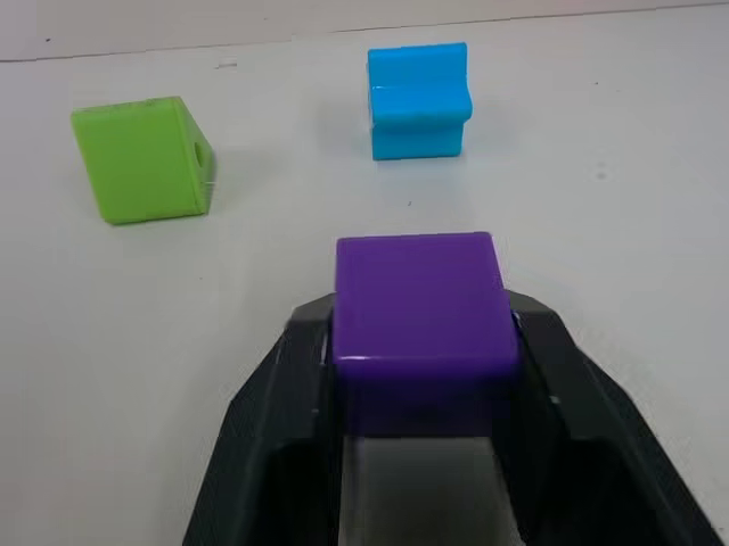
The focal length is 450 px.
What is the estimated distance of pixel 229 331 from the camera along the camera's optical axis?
4.15 inches

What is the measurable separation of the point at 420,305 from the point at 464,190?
79mm

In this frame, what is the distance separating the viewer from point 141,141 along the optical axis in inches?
4.86

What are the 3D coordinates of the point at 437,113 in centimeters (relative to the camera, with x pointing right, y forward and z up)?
(2.3, 14.1, 5.0)

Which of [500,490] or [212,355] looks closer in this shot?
[500,490]

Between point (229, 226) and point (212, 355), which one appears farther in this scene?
point (229, 226)

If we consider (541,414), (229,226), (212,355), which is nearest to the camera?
(541,414)

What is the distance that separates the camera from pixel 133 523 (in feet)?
0.256

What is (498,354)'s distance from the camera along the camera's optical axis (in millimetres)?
66

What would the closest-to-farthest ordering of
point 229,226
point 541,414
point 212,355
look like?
point 541,414, point 212,355, point 229,226

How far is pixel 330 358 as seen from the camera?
6.7cm

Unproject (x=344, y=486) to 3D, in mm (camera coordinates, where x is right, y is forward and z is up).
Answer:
(-4, 78, -38)

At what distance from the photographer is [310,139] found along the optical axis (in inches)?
6.47

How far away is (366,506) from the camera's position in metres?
0.076

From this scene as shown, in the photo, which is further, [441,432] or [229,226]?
[229,226]

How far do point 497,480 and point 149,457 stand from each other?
0.066 metres

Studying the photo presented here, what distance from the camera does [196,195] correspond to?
13.4 centimetres

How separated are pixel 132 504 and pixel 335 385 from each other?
0.047m

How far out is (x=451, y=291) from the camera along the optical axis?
0.239 ft

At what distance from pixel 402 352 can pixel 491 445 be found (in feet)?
0.095

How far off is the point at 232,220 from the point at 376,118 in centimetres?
5.5

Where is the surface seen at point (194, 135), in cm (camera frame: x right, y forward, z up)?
(-5.2, 13.4, 4.1)
